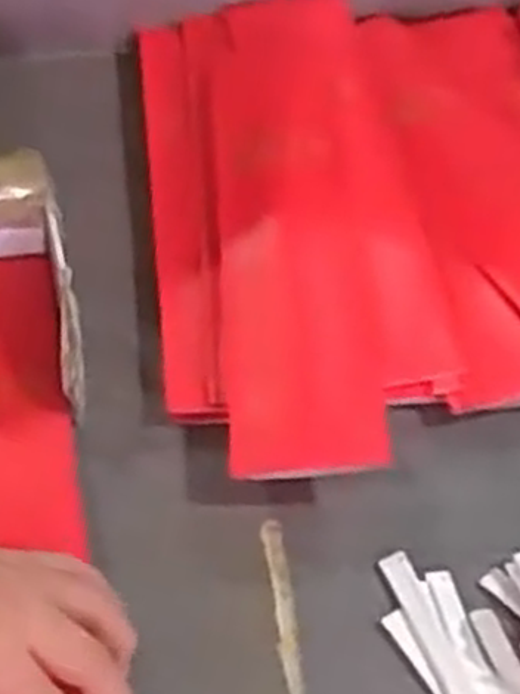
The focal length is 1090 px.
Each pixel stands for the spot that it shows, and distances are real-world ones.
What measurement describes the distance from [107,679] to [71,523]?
0.083m

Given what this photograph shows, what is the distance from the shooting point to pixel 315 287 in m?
0.581

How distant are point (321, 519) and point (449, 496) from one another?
0.065 metres

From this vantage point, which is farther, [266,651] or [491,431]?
[491,431]

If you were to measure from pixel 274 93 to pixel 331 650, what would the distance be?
32.6 centimetres

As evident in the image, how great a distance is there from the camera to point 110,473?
0.546m

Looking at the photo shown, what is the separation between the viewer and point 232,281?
586 millimetres

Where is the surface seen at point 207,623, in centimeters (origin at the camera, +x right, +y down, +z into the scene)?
(-2.4, 12.6, 49.4)

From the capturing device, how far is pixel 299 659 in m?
0.498

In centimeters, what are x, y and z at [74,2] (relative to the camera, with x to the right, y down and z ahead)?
(-11.6, -21.5, 67.4)

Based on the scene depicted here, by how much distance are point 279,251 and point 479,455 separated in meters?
0.148

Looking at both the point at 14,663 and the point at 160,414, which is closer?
the point at 14,663

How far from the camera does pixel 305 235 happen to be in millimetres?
599

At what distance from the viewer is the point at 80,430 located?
1.816ft

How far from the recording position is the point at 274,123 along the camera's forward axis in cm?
63.9

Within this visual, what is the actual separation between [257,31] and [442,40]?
11.5 centimetres

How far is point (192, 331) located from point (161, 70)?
0.194 metres

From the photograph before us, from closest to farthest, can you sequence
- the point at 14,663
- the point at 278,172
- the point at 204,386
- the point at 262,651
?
the point at 14,663 → the point at 262,651 → the point at 204,386 → the point at 278,172

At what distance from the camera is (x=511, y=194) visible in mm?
620

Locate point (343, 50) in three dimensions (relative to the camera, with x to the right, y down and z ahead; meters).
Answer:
(0.049, -0.178, 0.667)

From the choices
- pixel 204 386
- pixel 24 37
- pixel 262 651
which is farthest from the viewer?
pixel 24 37

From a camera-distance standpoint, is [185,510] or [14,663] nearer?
[14,663]

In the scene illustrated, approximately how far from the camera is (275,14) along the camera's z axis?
2.260ft
